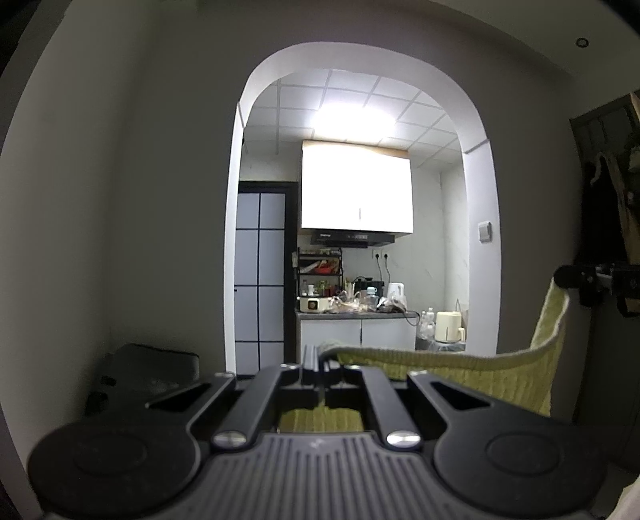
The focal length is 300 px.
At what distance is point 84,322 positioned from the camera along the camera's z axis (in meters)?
0.74

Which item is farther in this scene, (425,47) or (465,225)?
(465,225)

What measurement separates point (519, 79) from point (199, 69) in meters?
1.79

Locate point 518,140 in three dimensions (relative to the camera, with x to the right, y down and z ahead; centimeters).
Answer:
(105.4, -74.8, 115.2)

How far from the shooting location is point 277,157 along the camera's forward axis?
271.9cm

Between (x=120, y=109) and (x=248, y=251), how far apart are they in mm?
1970

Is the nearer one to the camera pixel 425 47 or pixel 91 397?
pixel 91 397

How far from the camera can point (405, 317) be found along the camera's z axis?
7.678 ft

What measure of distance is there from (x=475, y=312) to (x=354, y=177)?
5.187 feet

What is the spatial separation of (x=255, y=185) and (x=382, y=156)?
1221mm

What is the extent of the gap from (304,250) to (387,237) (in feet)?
2.49

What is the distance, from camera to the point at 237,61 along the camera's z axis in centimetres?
97.0

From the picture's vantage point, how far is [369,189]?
242.2 cm

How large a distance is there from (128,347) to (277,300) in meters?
1.96

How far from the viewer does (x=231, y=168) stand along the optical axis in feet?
3.35

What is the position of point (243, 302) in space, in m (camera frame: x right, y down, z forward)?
(-0.704, 0.189, 2.737)

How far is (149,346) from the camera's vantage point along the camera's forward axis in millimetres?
873

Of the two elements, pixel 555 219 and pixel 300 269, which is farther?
pixel 300 269

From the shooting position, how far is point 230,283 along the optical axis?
1137 mm

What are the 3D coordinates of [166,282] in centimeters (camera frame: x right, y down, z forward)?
(-54.0, 0.0, 95.9)

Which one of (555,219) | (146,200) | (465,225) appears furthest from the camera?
(465,225)

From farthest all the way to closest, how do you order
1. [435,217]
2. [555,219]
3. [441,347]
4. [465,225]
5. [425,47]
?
[435,217], [465,225], [441,347], [555,219], [425,47]

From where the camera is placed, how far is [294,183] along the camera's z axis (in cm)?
274.4
